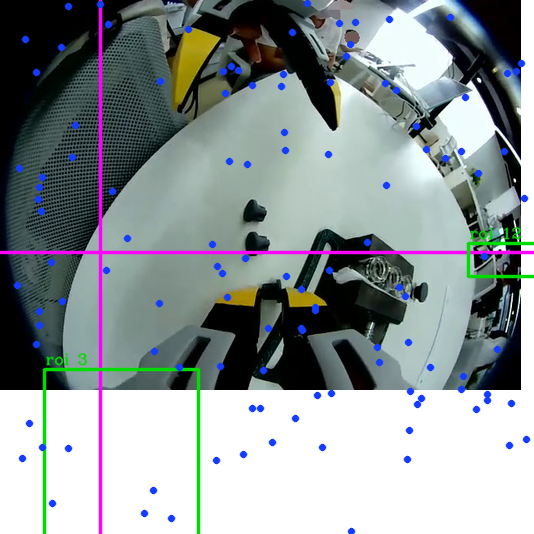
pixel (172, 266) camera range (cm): 11.1
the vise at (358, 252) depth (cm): 12.3
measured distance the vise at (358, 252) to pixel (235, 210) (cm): 10.9
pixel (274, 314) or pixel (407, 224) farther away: pixel (407, 224)
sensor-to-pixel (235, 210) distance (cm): 14.3
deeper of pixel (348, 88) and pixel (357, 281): pixel (348, 88)
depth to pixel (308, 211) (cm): 16.2
